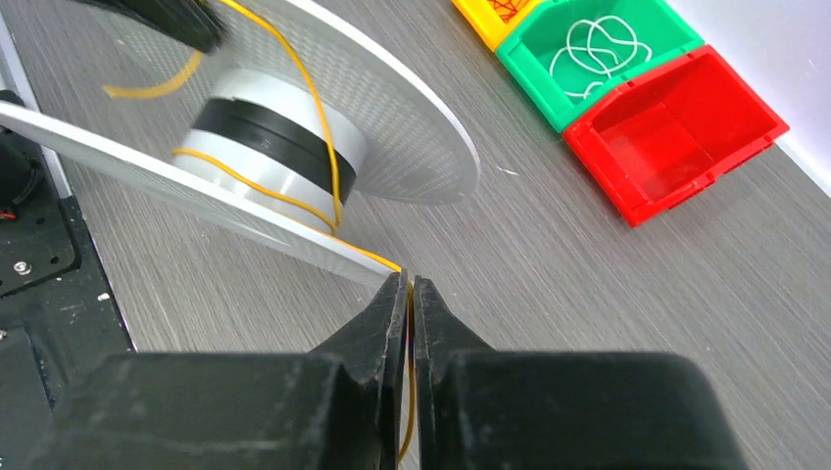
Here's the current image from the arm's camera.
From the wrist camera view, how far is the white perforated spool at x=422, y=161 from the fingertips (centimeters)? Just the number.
7.6
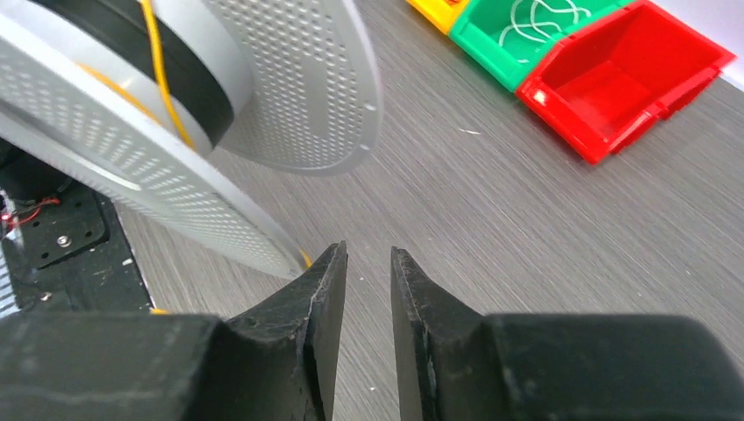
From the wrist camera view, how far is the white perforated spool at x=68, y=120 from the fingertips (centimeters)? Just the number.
10.3
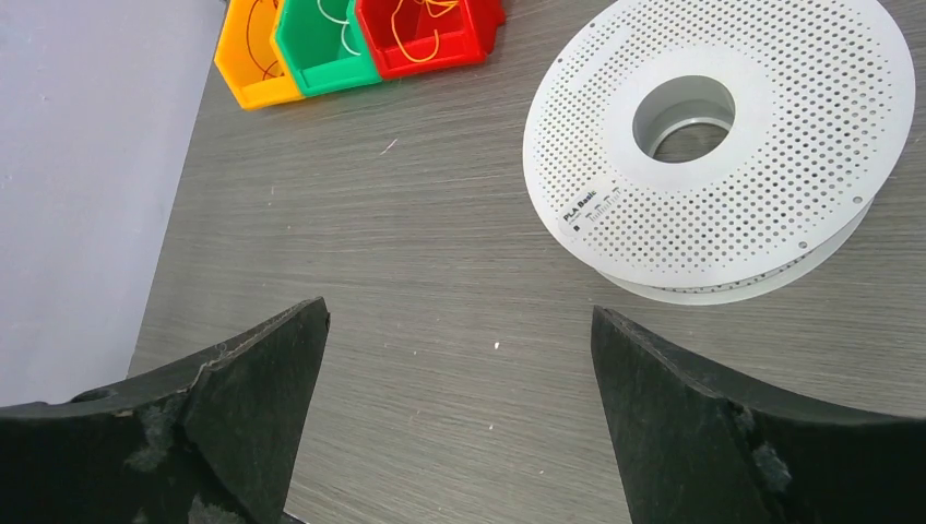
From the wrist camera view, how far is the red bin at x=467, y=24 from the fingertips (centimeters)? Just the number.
32.9
